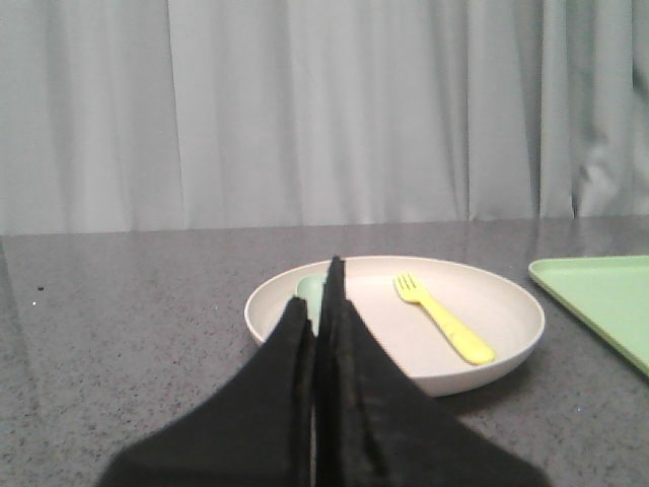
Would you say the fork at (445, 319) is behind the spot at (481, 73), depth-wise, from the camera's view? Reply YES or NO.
NO
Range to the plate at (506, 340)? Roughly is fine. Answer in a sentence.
The depth is 37 centimeters.
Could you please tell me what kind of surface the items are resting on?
A dark, speckled countertop.
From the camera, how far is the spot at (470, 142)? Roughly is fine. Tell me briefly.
Close to 74 centimeters.
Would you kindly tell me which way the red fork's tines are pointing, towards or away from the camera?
The fork is yellow, and its tines point away.
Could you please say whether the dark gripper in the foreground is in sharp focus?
No, the dark gripper in the foreground looks blurry.
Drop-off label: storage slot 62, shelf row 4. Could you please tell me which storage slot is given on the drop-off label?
The drop-off label gives storage slot 62.
